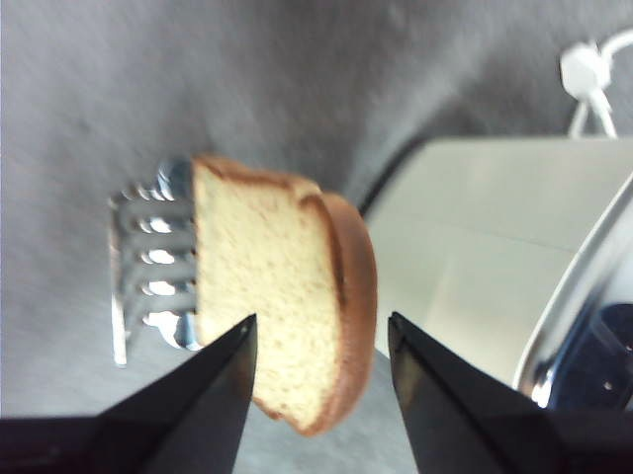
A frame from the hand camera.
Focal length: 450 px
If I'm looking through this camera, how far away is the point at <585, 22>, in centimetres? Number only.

37.6

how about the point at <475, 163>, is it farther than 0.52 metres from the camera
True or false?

False

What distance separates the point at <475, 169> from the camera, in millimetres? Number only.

245

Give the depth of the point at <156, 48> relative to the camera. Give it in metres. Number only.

0.249

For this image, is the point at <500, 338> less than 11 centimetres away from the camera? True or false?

False

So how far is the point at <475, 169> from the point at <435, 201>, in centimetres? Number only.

2.7

